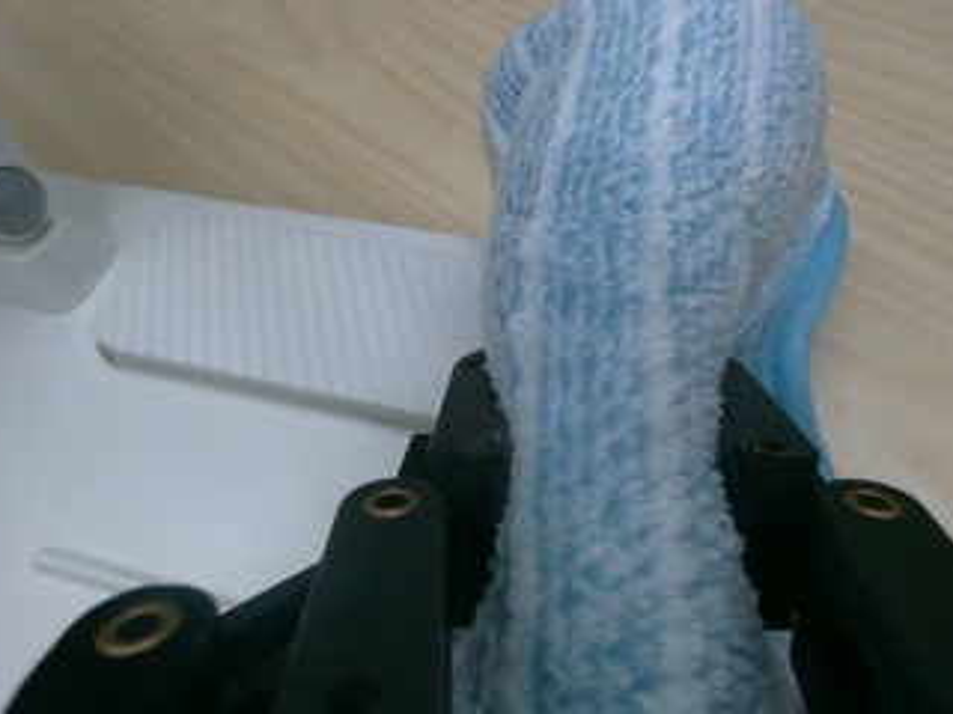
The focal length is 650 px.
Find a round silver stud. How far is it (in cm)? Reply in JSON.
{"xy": [10, 197], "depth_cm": 12.3}
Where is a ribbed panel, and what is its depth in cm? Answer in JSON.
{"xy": [278, 319], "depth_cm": 13.9}
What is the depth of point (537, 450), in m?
0.074
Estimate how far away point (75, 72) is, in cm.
21.6
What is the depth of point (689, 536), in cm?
6.7
